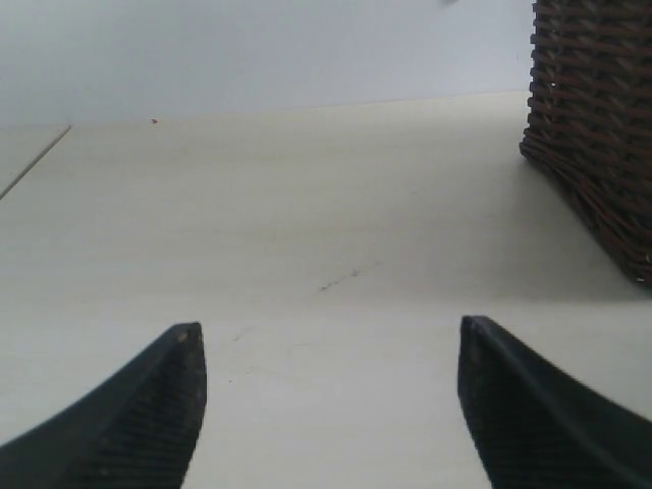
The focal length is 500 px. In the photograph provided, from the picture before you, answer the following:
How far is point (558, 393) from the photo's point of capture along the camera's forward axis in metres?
0.081

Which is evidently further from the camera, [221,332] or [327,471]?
[221,332]

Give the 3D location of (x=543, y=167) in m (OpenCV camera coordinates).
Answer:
(0.210, -0.052, 0.483)

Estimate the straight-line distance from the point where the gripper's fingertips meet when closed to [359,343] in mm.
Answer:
222

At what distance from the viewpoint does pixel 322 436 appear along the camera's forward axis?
282 millimetres

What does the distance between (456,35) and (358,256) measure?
0.366m

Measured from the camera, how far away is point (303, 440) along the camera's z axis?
0.282 m

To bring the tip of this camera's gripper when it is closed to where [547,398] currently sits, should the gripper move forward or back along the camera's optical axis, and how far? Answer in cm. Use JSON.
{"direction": "back", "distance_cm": 4.0}

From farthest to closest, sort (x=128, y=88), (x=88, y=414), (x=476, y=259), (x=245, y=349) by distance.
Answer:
(x=128, y=88) > (x=476, y=259) > (x=245, y=349) > (x=88, y=414)

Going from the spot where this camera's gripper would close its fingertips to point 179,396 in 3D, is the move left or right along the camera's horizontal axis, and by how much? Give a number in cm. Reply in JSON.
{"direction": "left", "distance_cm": 3.1}

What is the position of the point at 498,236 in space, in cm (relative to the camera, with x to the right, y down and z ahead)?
(14.5, 1.2, 41.7)

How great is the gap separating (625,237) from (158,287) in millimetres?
354

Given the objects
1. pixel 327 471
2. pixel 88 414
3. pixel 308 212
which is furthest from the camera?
pixel 308 212

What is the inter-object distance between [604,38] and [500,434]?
1.148 feet

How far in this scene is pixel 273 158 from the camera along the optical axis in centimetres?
57.1

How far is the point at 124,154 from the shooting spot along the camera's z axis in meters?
0.617

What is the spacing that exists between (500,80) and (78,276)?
1.804 ft

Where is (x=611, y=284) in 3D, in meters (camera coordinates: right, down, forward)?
(0.204, 0.045, 0.360)

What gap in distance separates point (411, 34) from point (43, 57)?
0.469 meters

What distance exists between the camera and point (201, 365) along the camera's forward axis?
4.59 inches

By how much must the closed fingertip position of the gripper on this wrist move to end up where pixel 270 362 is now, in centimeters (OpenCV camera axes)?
(-3.7, 6.0, 20.9)

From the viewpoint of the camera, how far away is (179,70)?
658 millimetres

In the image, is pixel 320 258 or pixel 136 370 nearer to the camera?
pixel 136 370

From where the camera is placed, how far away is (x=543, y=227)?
16.61 inches

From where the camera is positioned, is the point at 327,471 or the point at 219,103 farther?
the point at 219,103

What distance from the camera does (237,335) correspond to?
351 mm

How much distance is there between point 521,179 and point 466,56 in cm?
23.3
